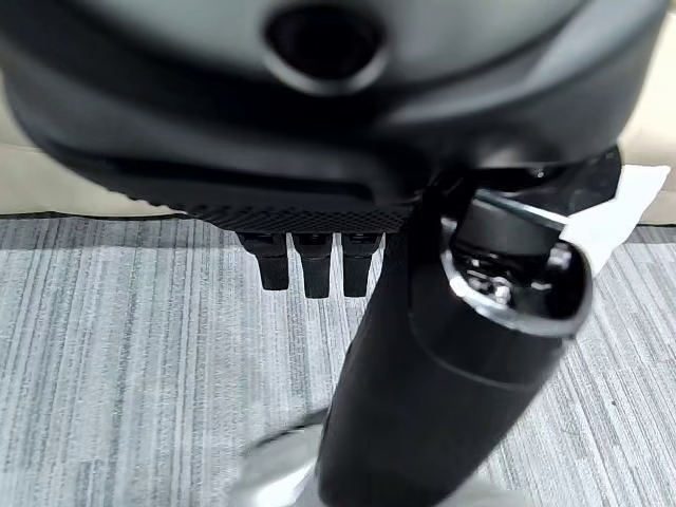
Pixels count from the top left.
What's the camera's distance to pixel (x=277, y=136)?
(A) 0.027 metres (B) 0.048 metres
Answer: (B) 0.048 metres
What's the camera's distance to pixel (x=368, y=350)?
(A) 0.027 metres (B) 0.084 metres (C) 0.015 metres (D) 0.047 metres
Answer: (B) 0.084 metres
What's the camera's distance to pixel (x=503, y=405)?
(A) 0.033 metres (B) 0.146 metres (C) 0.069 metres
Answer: (C) 0.069 metres
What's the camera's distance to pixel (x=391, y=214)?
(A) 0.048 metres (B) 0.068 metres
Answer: (B) 0.068 metres
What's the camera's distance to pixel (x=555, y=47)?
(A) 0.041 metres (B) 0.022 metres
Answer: (A) 0.041 metres
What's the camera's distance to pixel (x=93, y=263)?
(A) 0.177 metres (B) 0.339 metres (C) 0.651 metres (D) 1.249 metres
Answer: (C) 0.651 metres
